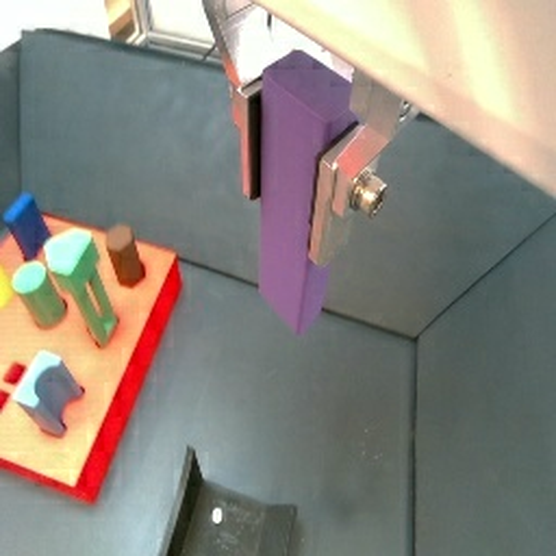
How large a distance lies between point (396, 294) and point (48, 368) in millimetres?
398

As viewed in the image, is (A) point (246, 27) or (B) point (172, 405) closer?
(A) point (246, 27)

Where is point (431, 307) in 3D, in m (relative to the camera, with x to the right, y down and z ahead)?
(0.207, 0.026, 0.440)

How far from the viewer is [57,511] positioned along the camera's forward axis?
13.55 inches

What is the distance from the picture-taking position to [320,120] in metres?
0.113

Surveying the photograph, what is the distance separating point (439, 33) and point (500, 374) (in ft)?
1.212

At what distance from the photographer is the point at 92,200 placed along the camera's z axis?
53.1 cm

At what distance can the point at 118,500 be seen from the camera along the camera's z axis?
13.81 inches

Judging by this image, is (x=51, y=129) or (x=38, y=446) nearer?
(x=38, y=446)

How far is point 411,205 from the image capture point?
42.7 centimetres

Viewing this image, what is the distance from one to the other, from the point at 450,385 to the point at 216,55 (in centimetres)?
79.1

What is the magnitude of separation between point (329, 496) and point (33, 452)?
0.970ft

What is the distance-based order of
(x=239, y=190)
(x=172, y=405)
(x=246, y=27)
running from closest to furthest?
(x=246, y=27), (x=172, y=405), (x=239, y=190)

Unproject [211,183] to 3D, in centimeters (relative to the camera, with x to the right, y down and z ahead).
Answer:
(-8.5, -10.4, 48.6)

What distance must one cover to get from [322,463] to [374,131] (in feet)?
1.074

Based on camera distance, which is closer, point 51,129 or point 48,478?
point 48,478

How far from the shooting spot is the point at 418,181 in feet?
1.383

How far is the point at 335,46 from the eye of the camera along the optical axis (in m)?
0.078

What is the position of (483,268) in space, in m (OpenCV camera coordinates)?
(0.263, -0.011, 0.420)

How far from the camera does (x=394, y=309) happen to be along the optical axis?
0.451 metres

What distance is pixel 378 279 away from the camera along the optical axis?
1.474 ft

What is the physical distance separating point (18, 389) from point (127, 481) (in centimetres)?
12.8

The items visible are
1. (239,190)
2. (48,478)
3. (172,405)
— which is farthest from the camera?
(239,190)
